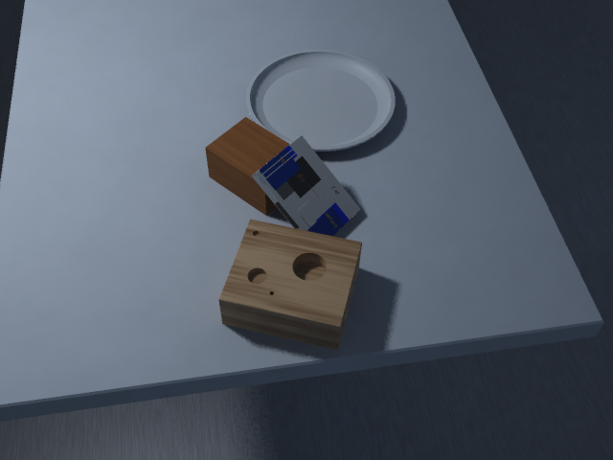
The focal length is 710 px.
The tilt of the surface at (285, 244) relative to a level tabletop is 0 degrees.
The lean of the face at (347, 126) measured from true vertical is 90 degrees.
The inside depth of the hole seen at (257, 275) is 0.6 cm.
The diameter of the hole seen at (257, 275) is 1.8 cm.
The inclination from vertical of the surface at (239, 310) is 0 degrees.
